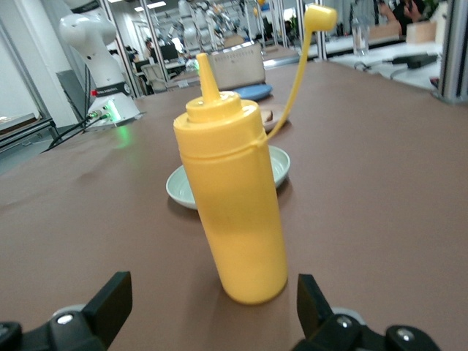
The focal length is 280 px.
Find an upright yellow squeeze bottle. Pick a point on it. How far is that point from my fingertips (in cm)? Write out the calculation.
Where the fingertips would meet: at (217, 279), depth: about 16.4 cm
Upright yellow squeeze bottle: at (235, 213), depth: about 19.9 cm
Forward = object depth - fingertip depth = 19.9 - 16.4 = 3.5 cm
Right of the fingertips: about 1.0 cm
Down from the fingertips: about -3.4 cm
Straight-line distance = sqrt(forward^2 + right^2 + down^2) = sqrt(3.5^2 + 1.0^2 + (-3.4)^2) = 5.0 cm
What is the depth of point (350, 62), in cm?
133.5
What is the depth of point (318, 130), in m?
0.60
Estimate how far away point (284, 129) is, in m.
0.65
